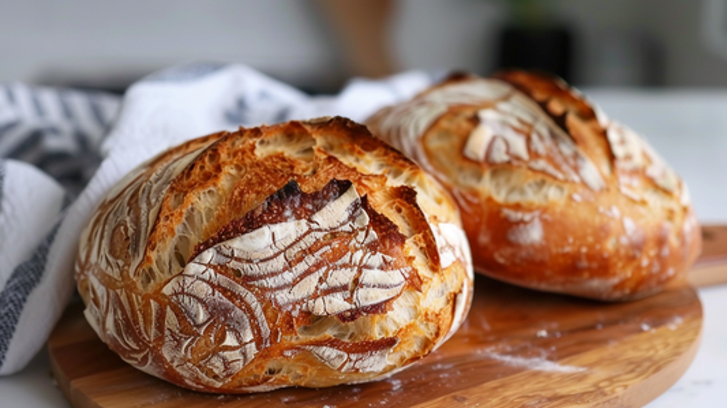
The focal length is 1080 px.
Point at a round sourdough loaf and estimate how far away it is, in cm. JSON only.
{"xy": [276, 259], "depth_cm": 54.9}
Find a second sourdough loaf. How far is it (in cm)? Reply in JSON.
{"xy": [549, 186], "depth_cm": 67.3}
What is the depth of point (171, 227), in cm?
56.3
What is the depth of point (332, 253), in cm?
55.5
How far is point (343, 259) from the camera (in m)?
0.56
